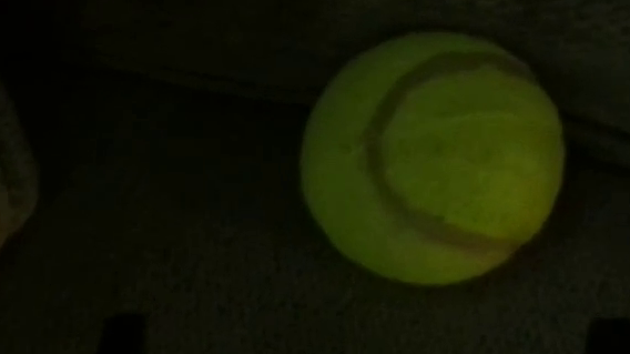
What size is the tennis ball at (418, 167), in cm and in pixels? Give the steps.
Physical size ≈ 5.9 cm
Opposite edges: (325, 234), (537, 83)
Apparent size = √((537 - 325)² + (234 - 83)²) = 260 px
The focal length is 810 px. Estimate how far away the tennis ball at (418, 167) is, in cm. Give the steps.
Distance from the camera = focal length × physical size / apparent size = 810 × 5.9 / 260 = 18.4 cm
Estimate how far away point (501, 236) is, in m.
0.188
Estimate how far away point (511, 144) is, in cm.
18.0
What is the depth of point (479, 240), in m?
0.188
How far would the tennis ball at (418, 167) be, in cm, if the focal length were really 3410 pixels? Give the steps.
Distance from the camera = focal length × physical size / apparent size = 3410 × 5.9 / 260 = 77.4 cm
